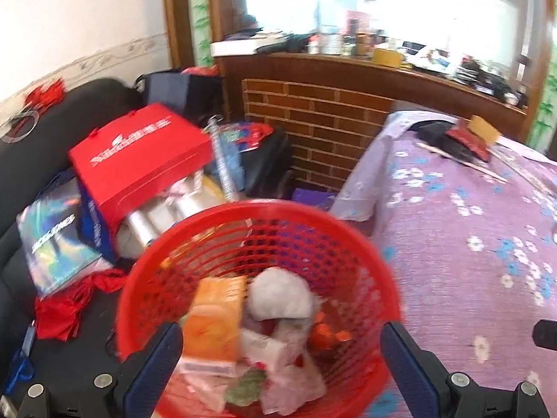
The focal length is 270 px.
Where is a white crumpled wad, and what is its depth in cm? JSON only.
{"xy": [282, 295], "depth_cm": 24.9}
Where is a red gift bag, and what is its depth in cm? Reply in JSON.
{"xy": [143, 163], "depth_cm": 60.1}
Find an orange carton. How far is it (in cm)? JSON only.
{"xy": [216, 321], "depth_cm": 21.3}
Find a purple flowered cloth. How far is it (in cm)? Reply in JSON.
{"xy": [482, 290], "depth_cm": 21.8}
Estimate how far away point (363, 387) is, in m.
0.148
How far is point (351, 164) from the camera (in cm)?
98.5
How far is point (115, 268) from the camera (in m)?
0.643
